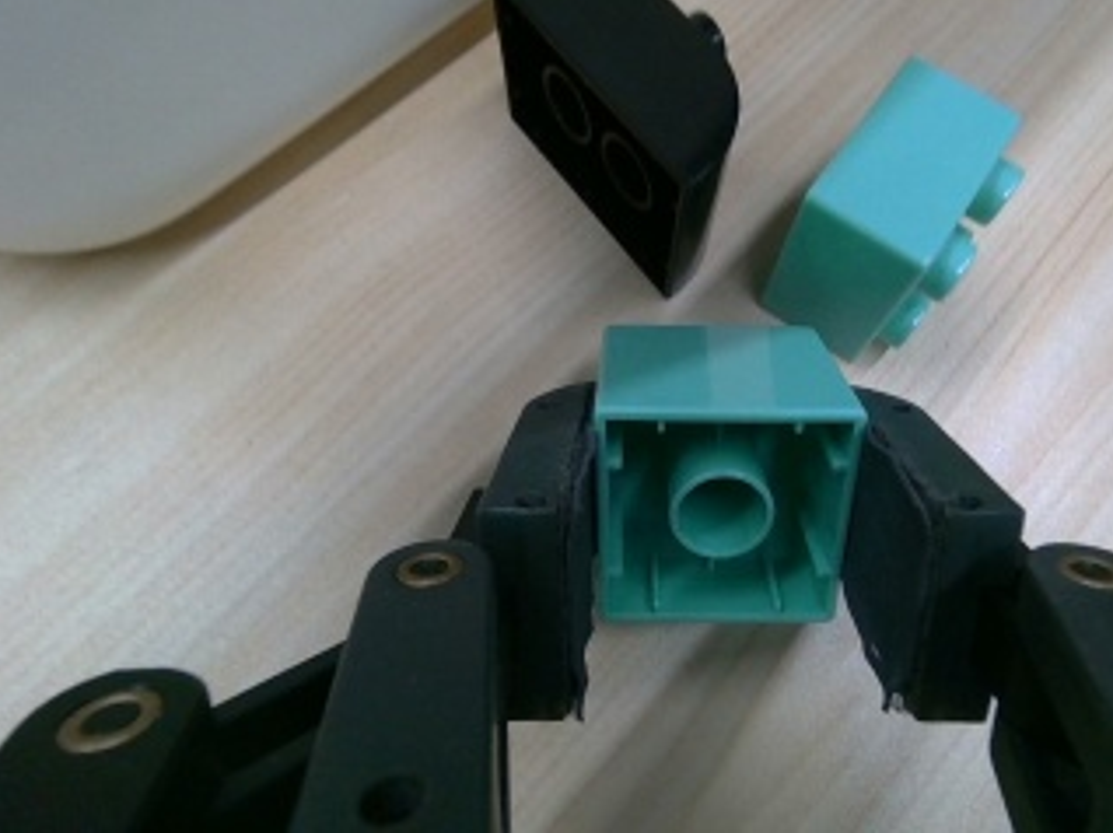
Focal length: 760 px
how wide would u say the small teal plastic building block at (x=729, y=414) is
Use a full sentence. A gripper closing on the small teal plastic building block at (x=729, y=414) needs an opening of about 1.1 in.
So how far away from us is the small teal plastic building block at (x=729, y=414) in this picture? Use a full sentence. The camera sees the small teal plastic building block at (x=729, y=414) at a depth of 3.2 in.
